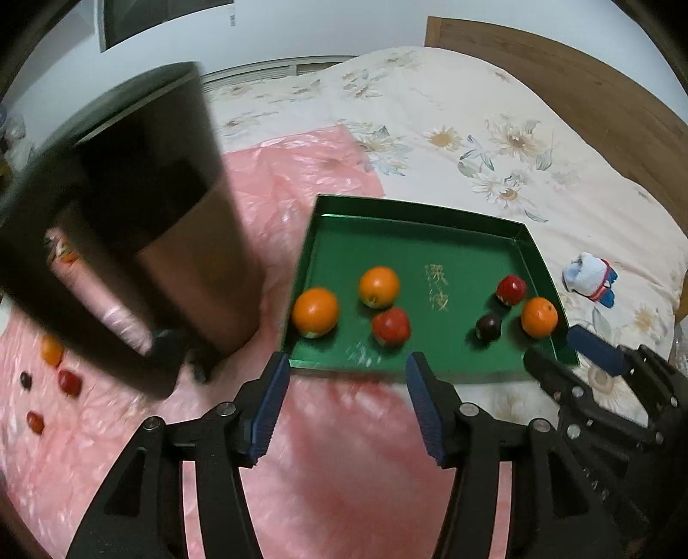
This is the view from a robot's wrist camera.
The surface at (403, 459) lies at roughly 16.2 cm from the camera.
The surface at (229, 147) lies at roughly 46.6 cm from the camera.
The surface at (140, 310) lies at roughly 13.4 cm from the camera.
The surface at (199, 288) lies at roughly 16.0 cm from the camera.
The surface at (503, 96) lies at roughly 47.5 cm from the camera.
